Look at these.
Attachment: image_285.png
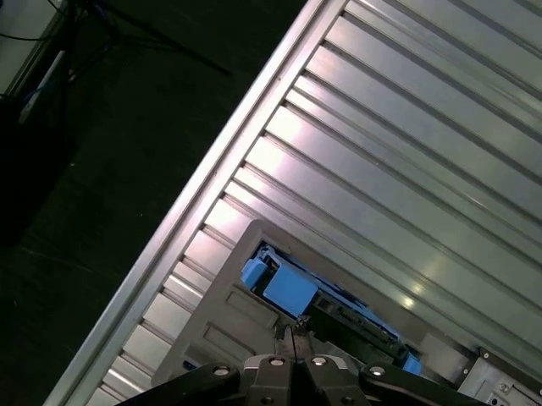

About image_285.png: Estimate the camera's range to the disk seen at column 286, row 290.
0.195 metres
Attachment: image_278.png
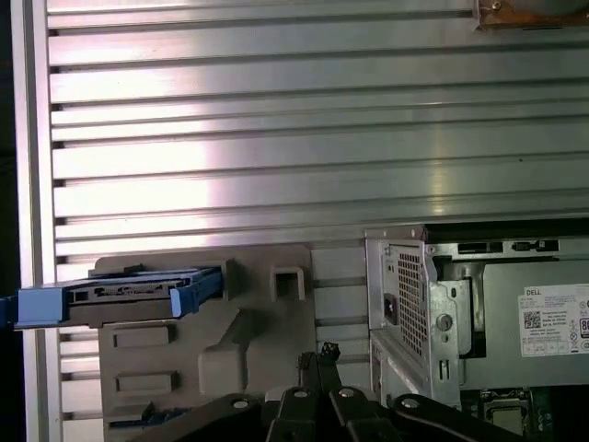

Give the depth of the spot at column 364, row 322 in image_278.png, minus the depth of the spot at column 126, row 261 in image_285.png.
-0.769 metres
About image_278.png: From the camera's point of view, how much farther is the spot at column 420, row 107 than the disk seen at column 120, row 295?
0.161 metres
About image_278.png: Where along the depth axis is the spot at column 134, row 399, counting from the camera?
0.353 metres
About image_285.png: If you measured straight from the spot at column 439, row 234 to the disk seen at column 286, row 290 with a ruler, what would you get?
0.232 metres
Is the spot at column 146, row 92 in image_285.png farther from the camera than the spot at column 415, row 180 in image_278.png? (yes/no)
yes
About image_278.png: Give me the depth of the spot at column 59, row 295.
0.213 metres
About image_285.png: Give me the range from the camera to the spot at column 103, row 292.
1.143 metres
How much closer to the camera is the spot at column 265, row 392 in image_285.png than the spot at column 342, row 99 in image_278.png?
0.285 metres
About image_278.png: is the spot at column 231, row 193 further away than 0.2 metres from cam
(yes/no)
yes
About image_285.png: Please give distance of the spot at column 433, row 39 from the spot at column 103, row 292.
1.185 metres
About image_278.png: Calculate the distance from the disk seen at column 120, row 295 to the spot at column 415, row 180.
0.293 metres
